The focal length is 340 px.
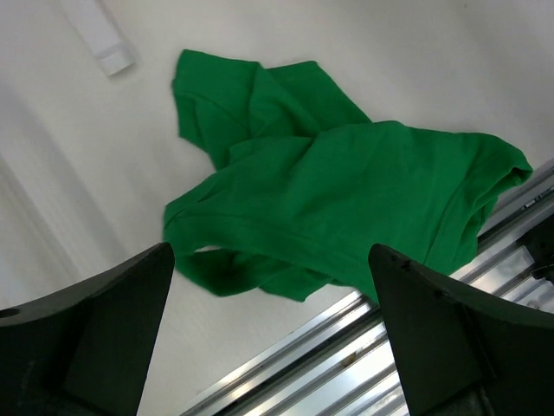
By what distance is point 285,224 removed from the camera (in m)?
0.262

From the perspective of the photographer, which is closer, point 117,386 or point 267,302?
point 117,386

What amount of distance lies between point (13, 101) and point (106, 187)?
0.394 feet

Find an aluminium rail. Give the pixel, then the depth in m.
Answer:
[346,364], 0.322 m

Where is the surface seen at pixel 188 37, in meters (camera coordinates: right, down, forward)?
(-0.089, -0.172, 0.332)

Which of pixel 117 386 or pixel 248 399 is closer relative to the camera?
pixel 117 386

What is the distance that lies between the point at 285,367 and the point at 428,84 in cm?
31.8

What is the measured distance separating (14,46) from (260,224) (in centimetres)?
30.0

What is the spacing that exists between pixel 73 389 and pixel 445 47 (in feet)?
1.356

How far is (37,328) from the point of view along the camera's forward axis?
66 mm

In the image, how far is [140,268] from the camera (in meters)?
0.116

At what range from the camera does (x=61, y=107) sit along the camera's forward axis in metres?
0.318

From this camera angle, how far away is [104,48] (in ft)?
0.998

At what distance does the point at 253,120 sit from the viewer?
0.310 metres

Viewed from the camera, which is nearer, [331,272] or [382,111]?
[331,272]

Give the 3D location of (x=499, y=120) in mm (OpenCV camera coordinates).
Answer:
(233, -95, 351)

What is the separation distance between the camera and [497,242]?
1.125 ft

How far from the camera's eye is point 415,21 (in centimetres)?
35.1
